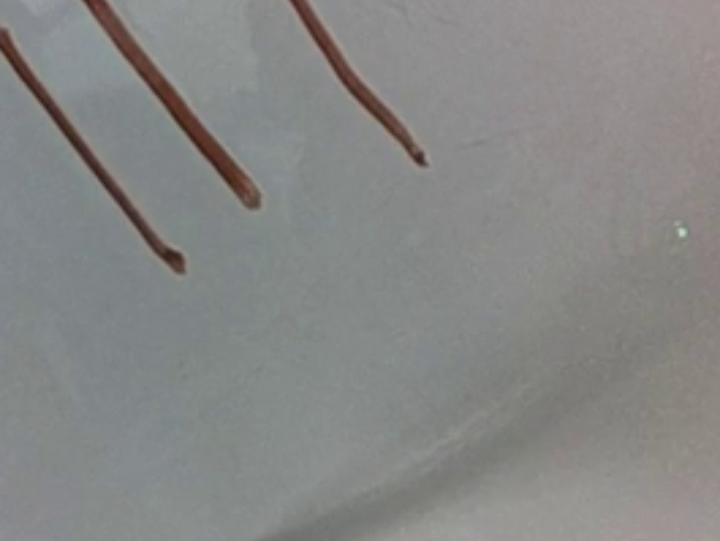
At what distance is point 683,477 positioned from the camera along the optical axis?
14.1 cm

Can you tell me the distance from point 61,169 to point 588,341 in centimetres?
7.6

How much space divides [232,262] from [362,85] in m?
0.03

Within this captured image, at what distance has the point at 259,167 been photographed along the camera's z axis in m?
0.12

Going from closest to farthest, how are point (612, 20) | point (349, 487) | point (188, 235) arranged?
1. point (612, 20)
2. point (188, 235)
3. point (349, 487)

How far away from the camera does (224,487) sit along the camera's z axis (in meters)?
0.15

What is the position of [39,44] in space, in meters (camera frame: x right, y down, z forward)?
(-0.040, -0.029, 0.110)

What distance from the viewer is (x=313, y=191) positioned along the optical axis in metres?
0.12

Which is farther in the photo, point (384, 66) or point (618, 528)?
point (618, 528)

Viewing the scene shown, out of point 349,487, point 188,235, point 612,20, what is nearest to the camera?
point 612,20

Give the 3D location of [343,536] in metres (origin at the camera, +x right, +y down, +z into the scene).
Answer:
(-0.002, 0.045, 0.155)

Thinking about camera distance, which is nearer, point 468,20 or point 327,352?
point 468,20

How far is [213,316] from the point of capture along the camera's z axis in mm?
131

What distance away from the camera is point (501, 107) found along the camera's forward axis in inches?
4.36

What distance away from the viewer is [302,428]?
0.464 feet

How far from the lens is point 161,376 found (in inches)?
5.45

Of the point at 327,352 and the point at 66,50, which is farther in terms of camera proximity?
the point at 327,352

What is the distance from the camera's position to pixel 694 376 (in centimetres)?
13.0

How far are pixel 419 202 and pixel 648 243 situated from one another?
31mm

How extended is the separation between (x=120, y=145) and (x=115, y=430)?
52 millimetres

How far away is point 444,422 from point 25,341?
0.213 feet

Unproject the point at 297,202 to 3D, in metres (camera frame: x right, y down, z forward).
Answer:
(-0.008, -0.009, 0.120)

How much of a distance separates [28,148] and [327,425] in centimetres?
6.0
